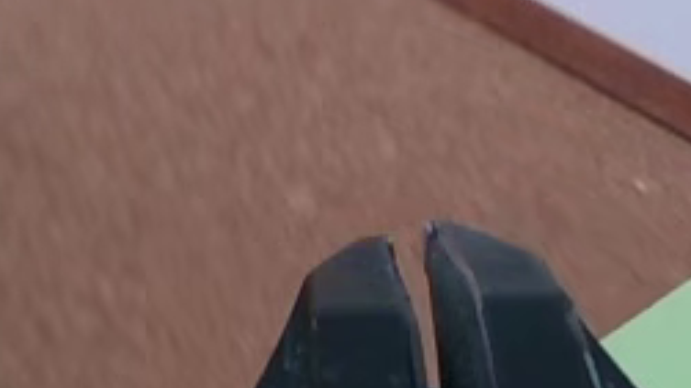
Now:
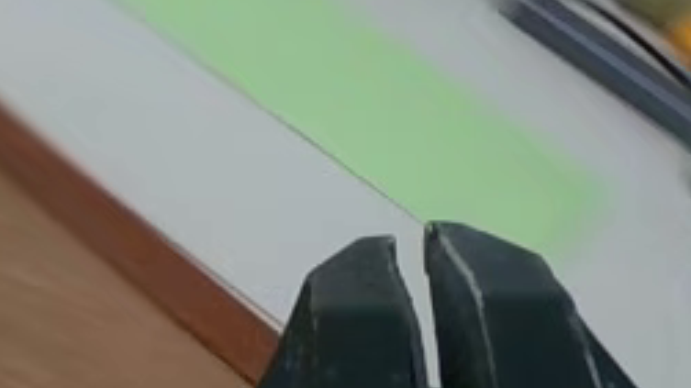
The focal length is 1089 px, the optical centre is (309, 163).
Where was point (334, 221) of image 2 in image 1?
out of view
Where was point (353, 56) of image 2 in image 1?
out of view
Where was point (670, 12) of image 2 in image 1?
out of view
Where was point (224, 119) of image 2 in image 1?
out of view
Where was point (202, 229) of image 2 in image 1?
out of view
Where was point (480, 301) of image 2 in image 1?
on the gripper
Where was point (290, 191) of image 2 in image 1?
out of view
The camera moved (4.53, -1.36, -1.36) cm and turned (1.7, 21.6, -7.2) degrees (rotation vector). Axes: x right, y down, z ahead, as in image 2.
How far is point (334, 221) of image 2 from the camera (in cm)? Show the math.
Same point in image 1: out of view, so can't triangulate
Depth by eye ≈ 34.9 cm
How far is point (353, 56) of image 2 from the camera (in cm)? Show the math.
Same point in image 1: out of view, so can't triangulate
Depth by eye ≈ 44.9 cm
